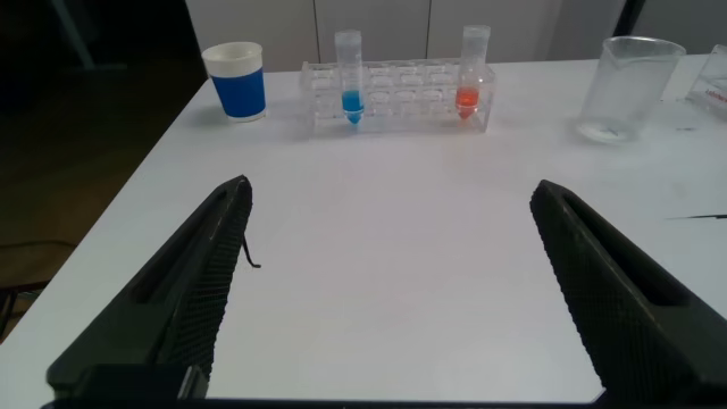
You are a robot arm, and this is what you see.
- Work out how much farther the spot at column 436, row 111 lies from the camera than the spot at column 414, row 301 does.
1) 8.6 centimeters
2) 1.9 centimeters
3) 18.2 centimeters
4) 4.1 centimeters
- 3
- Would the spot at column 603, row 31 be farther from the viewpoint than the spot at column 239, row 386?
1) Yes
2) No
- 1
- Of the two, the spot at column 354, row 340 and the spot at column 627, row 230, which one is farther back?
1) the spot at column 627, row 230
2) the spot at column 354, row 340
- 1
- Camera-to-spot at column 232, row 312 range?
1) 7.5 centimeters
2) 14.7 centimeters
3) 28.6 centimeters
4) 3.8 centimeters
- 3
